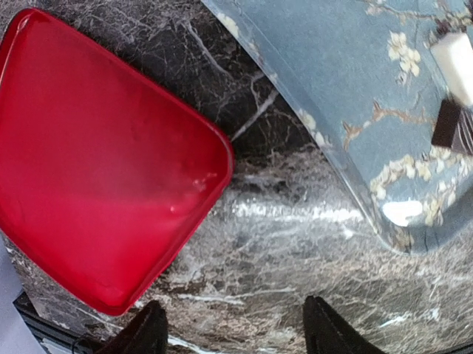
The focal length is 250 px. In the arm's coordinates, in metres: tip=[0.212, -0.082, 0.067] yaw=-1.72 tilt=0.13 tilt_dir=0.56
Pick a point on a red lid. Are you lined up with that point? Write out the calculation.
Red lid: at (114, 169)
Going straight down, the gripper lands at: (243, 239)
Gap right in the image ~ -0.074 m
Gap up in the image ~ 0.043 m
Image right, in the arm's axes = (cos(yaw), sin(yaw)) = (cos(-1.72), sin(-1.72)) = (-0.149, -0.989)
Image up, in the arm's axes = (-sin(yaw), cos(yaw)) = (0.989, -0.149)
Move = gap right * image right + gap up * image up = -0.074 * (-0.149, -0.989) + 0.043 * (0.989, -0.149) = (0.054, 0.067) m
Goal = tip + move = (0.212, -0.082) + (0.054, 0.067) = (0.266, -0.015) m
Distance to move = sqrt(0.054**2 + 0.067**2) = 0.086 m
Lined up (within 0.02 m)? 0.086 >= 0.02, so no
